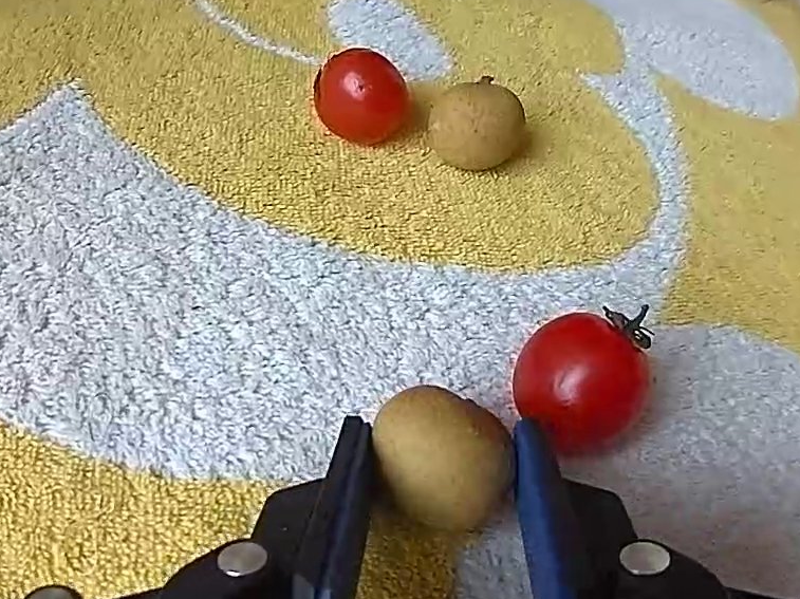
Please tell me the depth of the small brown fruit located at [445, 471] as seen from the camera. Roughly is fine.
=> 108 mm
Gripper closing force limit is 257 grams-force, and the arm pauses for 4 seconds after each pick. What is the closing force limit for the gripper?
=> 257 grams-force
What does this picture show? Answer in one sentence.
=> A gripper is closed around a round brown fruit on a yellow and white towel, with tomatoes and another brown fruit nearby.
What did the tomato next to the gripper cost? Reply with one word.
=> Unknown
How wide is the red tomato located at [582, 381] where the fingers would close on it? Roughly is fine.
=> 29 mm
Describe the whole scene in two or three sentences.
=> A fluffy yellow and white patterned towel fills the view, with two red tomatoes and two round brown fruits resting on it. At the bottom, a dark gripper holds one of the brown fruits between its two fingers. One tomato sits just to the right of the gripper, while the other tomato and brown fruit are farther away.
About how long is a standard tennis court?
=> A standard tennis court is about 23.8 metres long.
